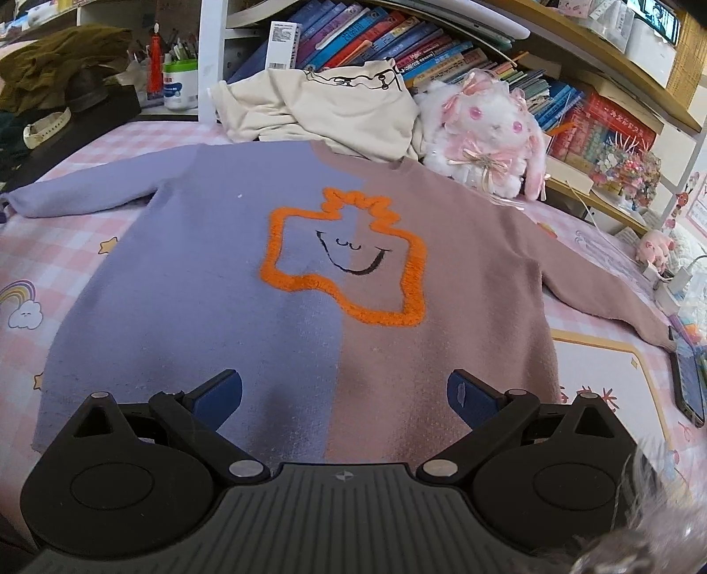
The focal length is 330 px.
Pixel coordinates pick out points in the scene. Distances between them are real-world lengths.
Q: Estimate the distance that separates the spot at <568, 134> and the spot at <287, 376>. Answer in a sentence.
A: From the spot at <568, 134> to the spot at <287, 376> it is 62.6 cm.
Q: Quick one: depth of the spot at <234, 109>? Answer in a sentence.
A: The range from the camera to the spot at <234, 109> is 41.6 cm.
Q: distance camera the spot at <558, 261>
Answer in a sentence.
A: The distance from the camera to the spot at <558, 261> is 33.9 cm.
Q: Quick one: how much further out is the spot at <306, 193> than the spot at <370, 282>? Answer in a sentence.
A: Relative to the spot at <370, 282>, the spot at <306, 193> is further back by 7.7 cm.
